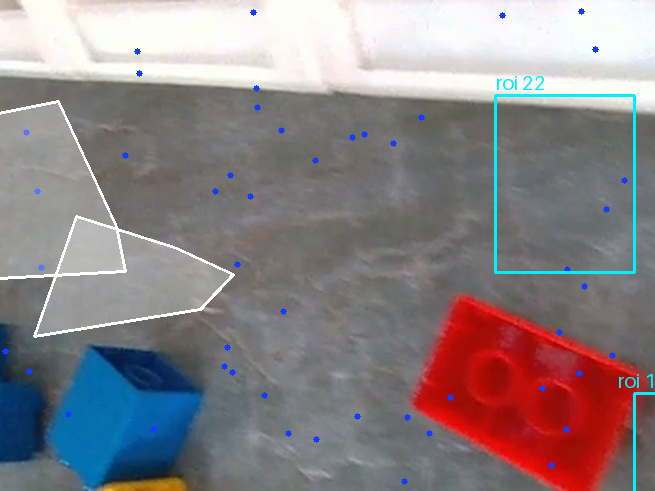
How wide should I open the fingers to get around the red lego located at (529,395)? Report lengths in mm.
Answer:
Probably around 32 mm.
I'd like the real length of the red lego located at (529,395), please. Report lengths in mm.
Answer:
Around 48 mm long.
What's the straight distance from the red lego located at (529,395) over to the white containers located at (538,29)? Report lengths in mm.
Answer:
About 84 mm, straight-line.
